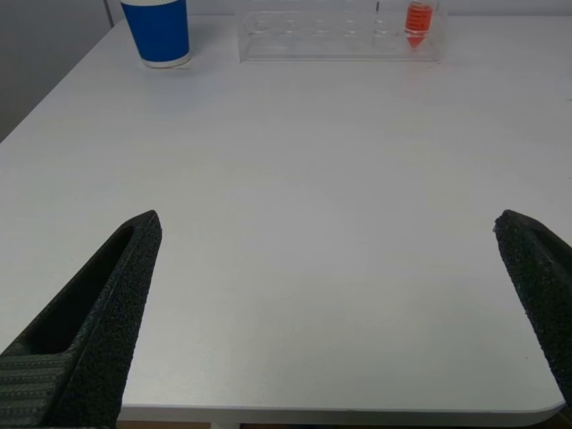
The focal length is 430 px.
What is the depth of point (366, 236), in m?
0.30
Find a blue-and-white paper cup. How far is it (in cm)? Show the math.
Location: (166, 37)
Endpoints: (132, 34), (187, 30)
Span in pixels = sqrt((187 - 132)^2 + (34 - 30)^2) = 55 px
Actual span: about 6.1 cm
Distance = focal length * actual span / span in pixels = 430 * 6.1 / 55 = 47.7 cm
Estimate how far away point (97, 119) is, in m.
0.42
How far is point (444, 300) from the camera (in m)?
0.26
